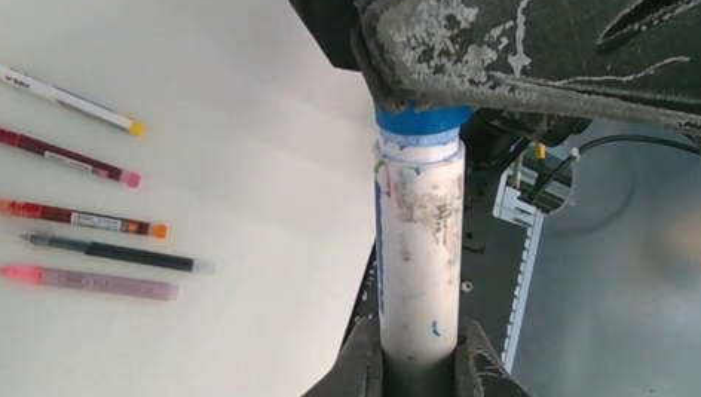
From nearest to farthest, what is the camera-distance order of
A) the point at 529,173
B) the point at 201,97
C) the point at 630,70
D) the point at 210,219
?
the point at 630,70, the point at 210,219, the point at 201,97, the point at 529,173

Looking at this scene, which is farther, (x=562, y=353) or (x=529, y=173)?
(x=529, y=173)

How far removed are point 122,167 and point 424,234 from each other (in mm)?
402

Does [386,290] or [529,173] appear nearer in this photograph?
[386,290]

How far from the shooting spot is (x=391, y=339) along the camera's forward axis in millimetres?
114

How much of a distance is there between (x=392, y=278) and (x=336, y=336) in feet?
1.180

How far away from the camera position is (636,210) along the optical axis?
0.564 metres

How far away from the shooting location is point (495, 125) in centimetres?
45.6

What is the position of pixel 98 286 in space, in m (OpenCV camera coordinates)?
(-0.160, 0.057, 0.428)

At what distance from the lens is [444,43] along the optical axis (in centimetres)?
8.3

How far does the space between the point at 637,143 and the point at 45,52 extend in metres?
0.503

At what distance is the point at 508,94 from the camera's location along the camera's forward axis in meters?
0.089

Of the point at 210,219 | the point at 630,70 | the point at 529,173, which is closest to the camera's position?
the point at 630,70

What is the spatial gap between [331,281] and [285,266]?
1.38 inches

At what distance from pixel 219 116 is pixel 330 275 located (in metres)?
0.146

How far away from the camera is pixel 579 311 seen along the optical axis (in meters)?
0.508

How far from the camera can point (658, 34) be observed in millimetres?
91

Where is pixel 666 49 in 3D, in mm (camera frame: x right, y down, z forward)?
(47, -22, 93)

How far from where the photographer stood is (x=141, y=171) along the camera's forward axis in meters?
0.468

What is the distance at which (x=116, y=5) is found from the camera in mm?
513

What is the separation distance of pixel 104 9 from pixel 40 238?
0.598 ft

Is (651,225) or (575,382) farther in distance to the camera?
(651,225)

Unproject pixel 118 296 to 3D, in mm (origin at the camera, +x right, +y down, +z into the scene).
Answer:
(-150, 65, 433)
